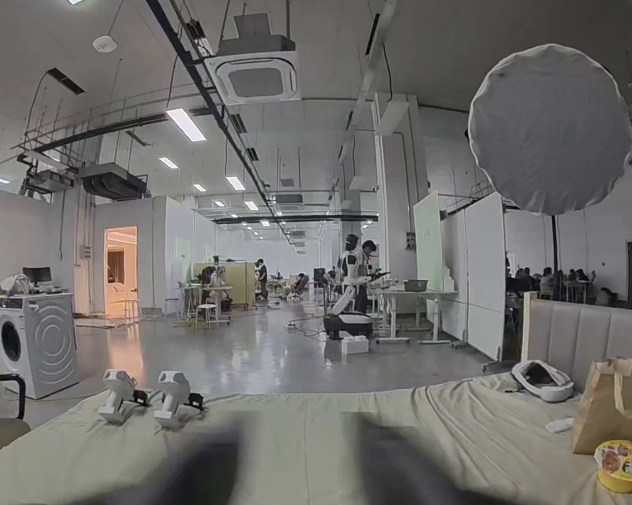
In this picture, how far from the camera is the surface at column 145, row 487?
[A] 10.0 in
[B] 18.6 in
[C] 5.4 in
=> B
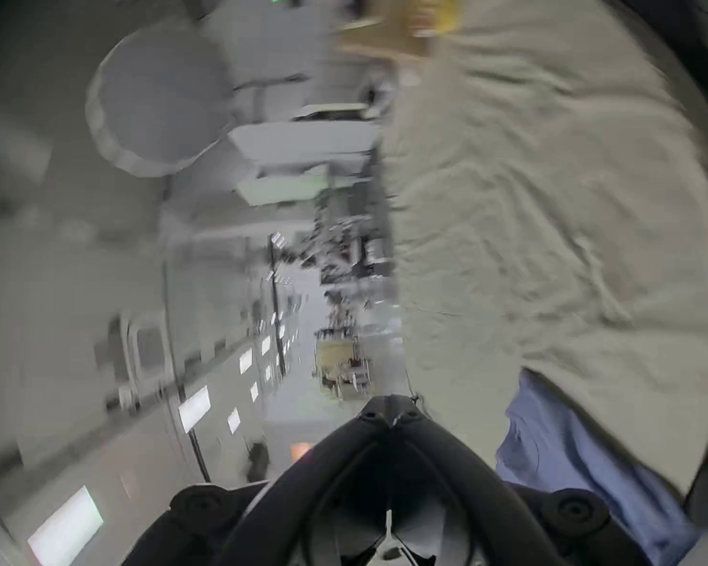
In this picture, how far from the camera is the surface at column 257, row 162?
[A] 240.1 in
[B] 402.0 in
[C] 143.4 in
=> C
